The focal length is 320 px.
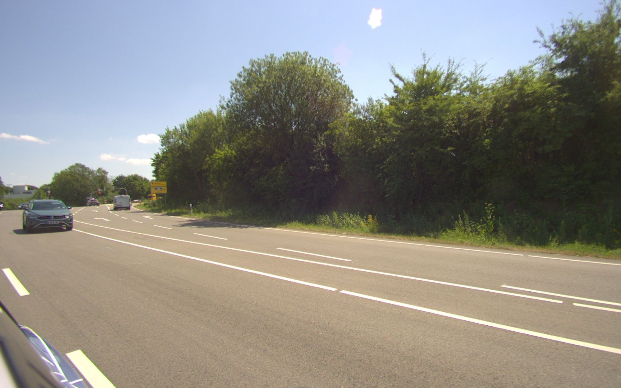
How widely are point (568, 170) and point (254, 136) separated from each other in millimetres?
21509

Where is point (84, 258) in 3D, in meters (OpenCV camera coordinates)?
(-5.92, 1.71, 8.63)

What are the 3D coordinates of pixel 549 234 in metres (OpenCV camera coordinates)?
(7.51, 1.25, 9.95)

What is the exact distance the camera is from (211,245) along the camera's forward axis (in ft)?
35.1

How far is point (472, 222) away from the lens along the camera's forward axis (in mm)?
14015

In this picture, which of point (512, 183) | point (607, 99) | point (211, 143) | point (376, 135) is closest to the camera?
point (607, 99)

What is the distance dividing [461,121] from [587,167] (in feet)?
16.4

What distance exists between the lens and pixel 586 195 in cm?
1210

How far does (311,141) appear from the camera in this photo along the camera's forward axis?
66.2 feet

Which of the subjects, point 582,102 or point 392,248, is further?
point 582,102

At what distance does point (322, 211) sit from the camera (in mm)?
21256

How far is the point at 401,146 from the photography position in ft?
51.4

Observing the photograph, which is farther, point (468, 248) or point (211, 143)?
point (211, 143)

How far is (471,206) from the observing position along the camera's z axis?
14.7 metres

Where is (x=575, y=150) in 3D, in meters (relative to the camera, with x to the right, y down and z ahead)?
(11.43, -1.74, 13.68)

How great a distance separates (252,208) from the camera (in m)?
26.0

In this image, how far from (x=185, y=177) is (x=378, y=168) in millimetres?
31831

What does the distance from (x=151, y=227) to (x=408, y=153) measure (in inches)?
579

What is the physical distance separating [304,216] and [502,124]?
10856 mm

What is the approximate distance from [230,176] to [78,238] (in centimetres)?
1808

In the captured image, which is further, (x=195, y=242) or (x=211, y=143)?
(x=211, y=143)

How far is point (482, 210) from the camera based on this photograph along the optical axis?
1390 centimetres

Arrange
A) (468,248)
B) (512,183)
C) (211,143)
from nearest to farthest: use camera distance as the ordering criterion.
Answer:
(468,248) < (512,183) < (211,143)
